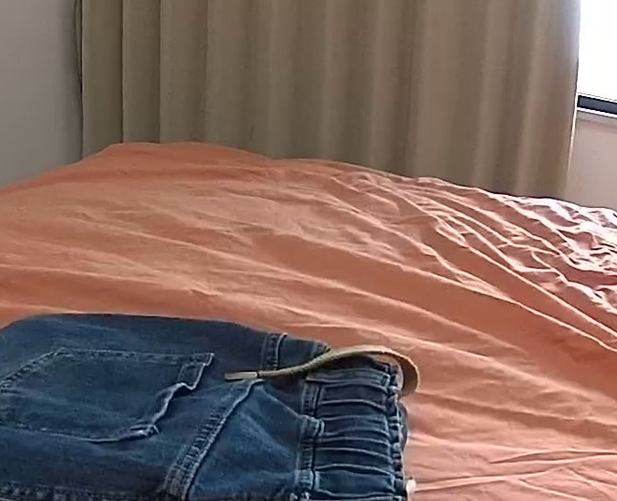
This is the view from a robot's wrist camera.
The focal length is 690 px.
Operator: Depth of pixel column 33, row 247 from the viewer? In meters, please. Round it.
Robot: 0.75 m, roughly.
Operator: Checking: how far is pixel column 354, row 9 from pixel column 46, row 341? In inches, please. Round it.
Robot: Just about 61 in.
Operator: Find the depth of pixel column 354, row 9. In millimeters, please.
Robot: Pixel column 354, row 9 sits about 1815 mm away.
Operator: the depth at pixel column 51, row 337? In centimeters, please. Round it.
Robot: Estimated at 49 cm.
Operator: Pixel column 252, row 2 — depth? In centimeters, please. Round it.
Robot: About 188 cm from the camera.
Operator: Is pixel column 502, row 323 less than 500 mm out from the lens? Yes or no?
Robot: No.
